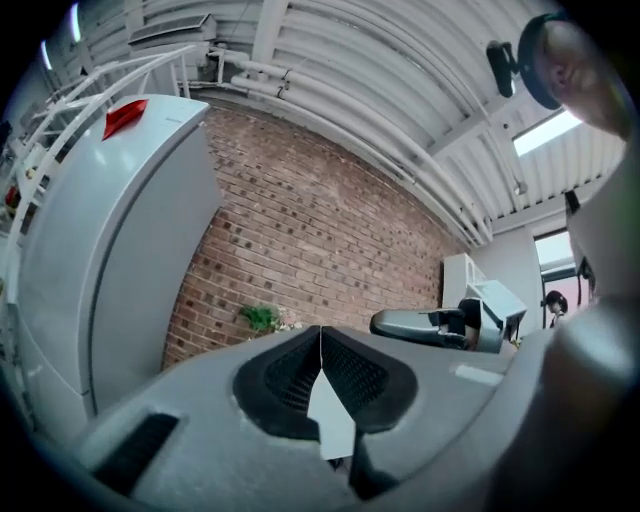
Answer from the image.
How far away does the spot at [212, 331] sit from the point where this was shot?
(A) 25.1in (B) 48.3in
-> (A) 25.1in
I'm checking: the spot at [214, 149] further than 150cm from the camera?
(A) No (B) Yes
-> (A) No
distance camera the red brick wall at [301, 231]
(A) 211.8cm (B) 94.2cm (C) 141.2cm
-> (B) 94.2cm
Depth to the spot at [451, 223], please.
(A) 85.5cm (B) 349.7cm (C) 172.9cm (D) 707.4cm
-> (C) 172.9cm
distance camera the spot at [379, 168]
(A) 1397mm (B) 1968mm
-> (A) 1397mm
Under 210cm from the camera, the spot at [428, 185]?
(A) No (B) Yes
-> (B) Yes
